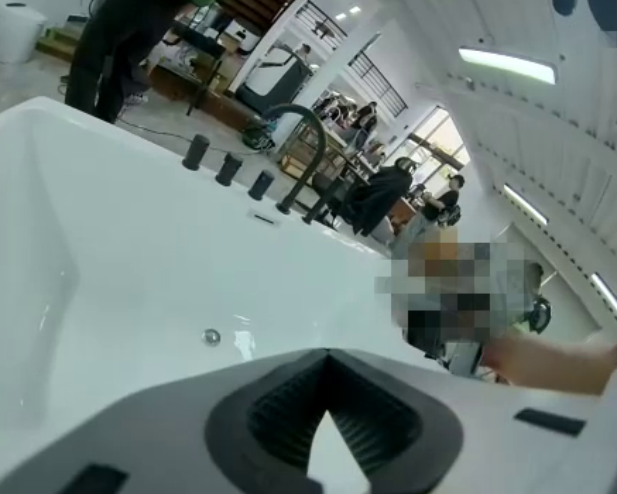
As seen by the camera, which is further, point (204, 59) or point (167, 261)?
point (204, 59)

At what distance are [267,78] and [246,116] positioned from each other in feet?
2.287

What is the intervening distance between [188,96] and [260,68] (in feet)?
3.553

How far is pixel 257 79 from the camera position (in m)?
2.518

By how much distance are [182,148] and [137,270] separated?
1.393 meters

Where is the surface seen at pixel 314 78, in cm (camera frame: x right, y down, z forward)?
(4.2, -216.7, 231.9)

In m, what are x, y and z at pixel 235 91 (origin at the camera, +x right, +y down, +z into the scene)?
(-1.002, -2.065, 2.411)

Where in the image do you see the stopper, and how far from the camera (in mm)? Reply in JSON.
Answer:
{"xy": [211, 338], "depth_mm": 674}

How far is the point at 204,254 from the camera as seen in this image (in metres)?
0.612

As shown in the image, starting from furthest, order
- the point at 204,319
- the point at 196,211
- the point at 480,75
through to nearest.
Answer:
the point at 480,75 > the point at 204,319 > the point at 196,211

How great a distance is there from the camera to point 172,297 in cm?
63.3

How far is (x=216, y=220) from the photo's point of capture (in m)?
0.569

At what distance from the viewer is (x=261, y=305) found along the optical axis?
792 millimetres

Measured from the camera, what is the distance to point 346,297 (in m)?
0.921

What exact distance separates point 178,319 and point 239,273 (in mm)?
259

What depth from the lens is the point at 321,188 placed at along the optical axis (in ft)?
5.338

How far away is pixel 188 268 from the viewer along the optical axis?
619 millimetres

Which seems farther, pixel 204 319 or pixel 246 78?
pixel 246 78
